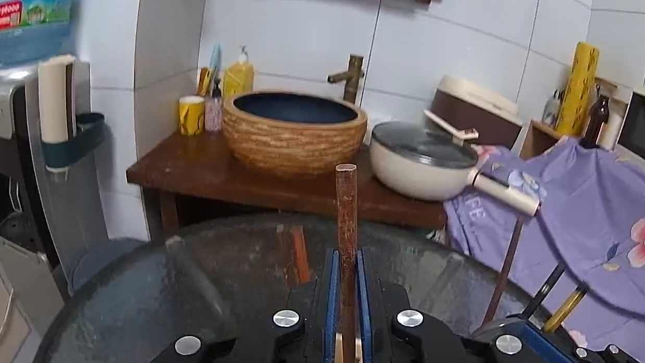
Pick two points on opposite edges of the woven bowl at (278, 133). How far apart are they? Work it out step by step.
Real size ≈ 33.5 cm
Opposite edges: (223, 126), (360, 144)
Size in pixels = √((360 − 223)² + (144 − 126)²) = 138 px
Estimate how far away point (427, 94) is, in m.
1.079
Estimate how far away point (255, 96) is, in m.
0.892
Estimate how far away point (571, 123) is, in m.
0.938
